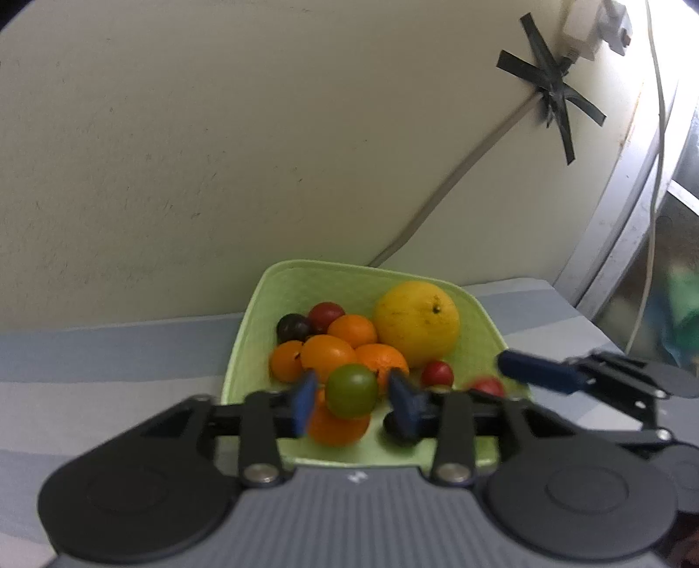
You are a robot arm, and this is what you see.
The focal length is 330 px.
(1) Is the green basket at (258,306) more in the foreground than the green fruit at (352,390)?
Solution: No.
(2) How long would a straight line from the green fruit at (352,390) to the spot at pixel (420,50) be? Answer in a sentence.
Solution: A string stretched from the green fruit at (352,390) to the spot at pixel (420,50) would measure 0.230 meters.
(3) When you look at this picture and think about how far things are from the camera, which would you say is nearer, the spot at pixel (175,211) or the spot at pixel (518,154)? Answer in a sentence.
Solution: When the spot at pixel (175,211) and the spot at pixel (518,154) are compared by distance to the camera, the closer is the spot at pixel (175,211).
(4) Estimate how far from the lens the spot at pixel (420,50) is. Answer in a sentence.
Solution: The spot at pixel (420,50) lies at roughly 0.180 meters from the camera.
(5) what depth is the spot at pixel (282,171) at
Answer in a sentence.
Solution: The range from the camera to the spot at pixel (282,171) is 0.208 meters.
